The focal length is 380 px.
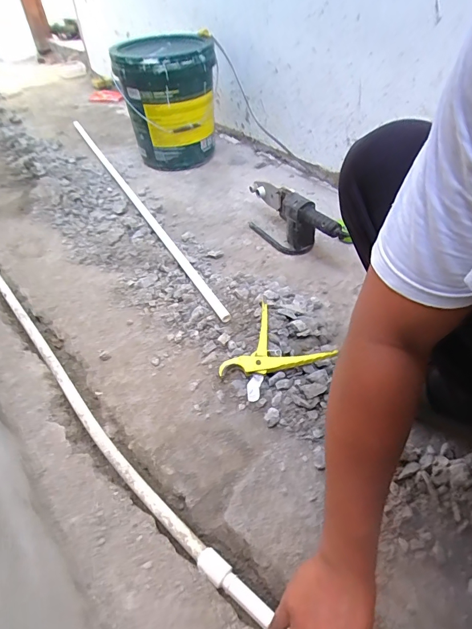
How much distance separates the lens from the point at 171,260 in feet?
2.853

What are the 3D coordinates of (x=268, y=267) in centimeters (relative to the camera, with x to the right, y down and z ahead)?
(7.7, -11.1, 88.4)

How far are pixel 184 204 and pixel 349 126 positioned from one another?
49.4 cm

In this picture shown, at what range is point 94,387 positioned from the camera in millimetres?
678

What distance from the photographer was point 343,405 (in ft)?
1.182

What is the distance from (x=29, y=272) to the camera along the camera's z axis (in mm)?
892

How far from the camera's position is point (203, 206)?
1072mm

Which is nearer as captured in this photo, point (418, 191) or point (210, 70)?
point (418, 191)

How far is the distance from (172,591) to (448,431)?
0.445 metres

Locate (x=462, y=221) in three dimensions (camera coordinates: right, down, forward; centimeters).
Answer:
(15.7, -6.4, 26.1)

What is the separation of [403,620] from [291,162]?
1155 mm

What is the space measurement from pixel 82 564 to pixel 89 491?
0.093 m

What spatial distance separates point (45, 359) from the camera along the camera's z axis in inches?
29.02

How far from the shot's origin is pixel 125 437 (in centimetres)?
61.4

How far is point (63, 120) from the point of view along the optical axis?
1611 mm

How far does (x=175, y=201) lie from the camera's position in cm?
107.3

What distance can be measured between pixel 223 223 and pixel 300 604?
83.9cm

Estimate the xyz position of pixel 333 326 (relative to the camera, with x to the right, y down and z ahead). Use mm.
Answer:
(192, 23, 740)

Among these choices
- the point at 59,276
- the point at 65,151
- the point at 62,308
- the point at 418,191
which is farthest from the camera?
the point at 65,151

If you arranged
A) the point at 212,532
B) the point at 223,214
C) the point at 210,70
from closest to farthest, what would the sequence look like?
the point at 212,532 → the point at 223,214 → the point at 210,70

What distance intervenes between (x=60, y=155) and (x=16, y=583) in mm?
1328

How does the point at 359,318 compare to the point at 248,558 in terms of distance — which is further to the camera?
the point at 248,558

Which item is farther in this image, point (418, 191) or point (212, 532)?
point (212, 532)
